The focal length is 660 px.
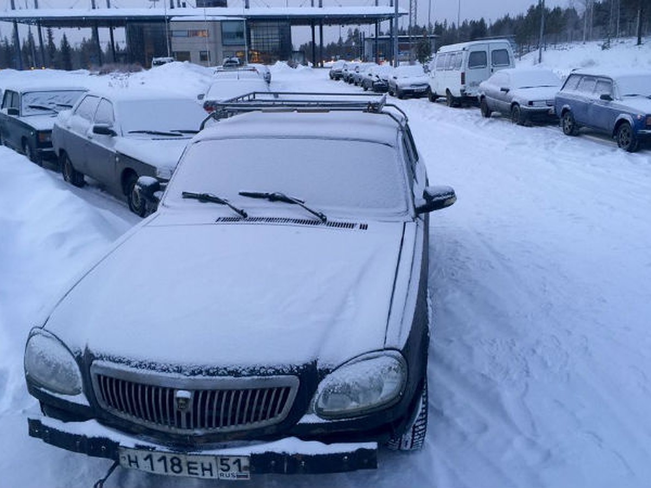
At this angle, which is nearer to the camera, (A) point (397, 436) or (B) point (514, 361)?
(A) point (397, 436)

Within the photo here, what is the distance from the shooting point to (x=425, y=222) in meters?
5.00

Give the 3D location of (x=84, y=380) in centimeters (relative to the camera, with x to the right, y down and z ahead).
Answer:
(-115, 65, 313)

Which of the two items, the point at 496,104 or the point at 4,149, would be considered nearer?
the point at 4,149

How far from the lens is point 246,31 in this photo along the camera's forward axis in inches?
2744

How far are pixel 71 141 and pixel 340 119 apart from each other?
6.61 metres

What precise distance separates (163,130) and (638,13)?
181 feet

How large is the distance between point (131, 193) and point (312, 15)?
61190mm

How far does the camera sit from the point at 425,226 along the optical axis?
4.92 metres

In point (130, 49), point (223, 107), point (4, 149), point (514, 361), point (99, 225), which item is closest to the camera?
point (514, 361)

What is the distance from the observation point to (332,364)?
2.99m

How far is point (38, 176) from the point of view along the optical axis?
9.37m

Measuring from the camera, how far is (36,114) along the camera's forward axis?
13.1 metres

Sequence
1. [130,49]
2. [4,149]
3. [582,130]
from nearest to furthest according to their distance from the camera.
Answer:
1. [4,149]
2. [582,130]
3. [130,49]

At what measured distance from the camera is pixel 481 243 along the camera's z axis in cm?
757

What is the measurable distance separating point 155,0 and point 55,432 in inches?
3016

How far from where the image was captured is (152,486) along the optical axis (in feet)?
11.0

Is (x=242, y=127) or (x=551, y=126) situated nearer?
(x=242, y=127)

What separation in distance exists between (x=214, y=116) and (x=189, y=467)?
12.7ft

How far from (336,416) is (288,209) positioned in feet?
5.90

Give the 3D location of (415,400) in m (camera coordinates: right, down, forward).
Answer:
(0.46, 0.80, 3.35)

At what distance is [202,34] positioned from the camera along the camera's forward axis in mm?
71188

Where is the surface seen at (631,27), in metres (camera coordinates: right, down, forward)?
(35.83, -25.36, 76.69)
